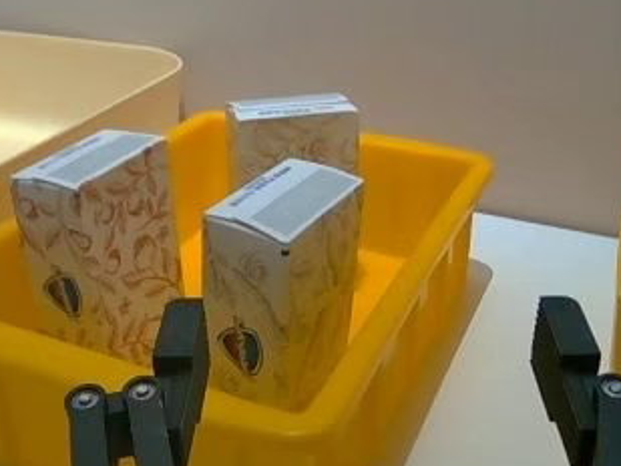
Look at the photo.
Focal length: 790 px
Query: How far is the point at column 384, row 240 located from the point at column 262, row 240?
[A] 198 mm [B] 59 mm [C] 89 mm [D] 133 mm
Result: [A]
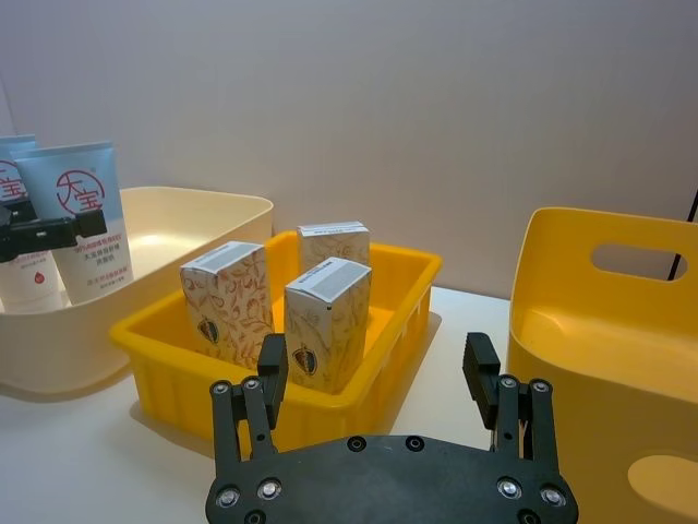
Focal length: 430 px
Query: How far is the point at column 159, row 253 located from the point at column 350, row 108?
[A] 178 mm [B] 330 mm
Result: [B]
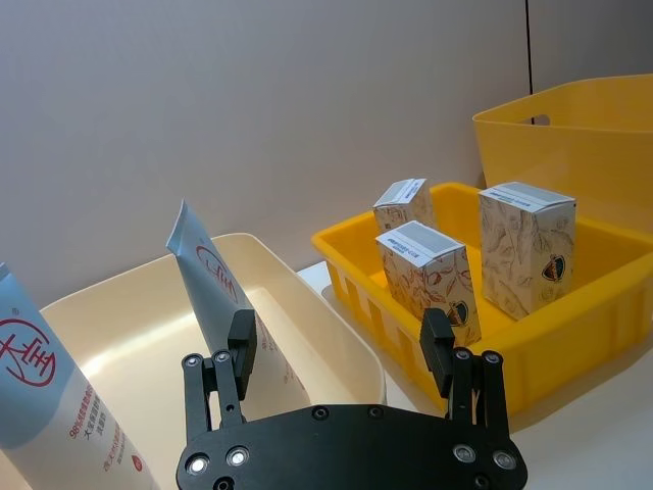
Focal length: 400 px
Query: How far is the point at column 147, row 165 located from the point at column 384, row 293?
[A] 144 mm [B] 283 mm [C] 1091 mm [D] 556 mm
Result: [B]
